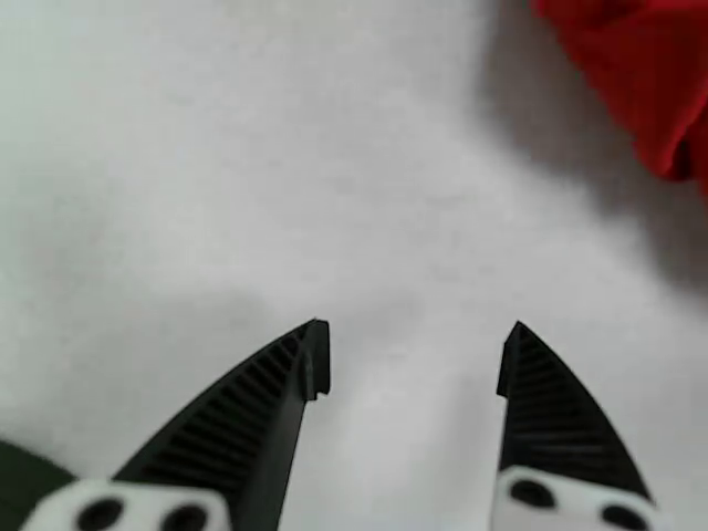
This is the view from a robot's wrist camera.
Compute the norm of the vector from point [212, 59] to the red shirt at [642, 76]. In centimetres, please. Answer in JSON. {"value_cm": 10.9}
Say the depth of the red shirt at [642, 76]. In centimetres, please. Answer in JSON. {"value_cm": 12.2}
I'm wondering how far point [141, 38] is from point [71, 497]. In centimetres, please. Answer in JSON. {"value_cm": 11.6}
Which lies at a shorter distance from the camera: point [347, 227] or point [352, 501]? Answer in JSON. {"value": "point [347, 227]"}
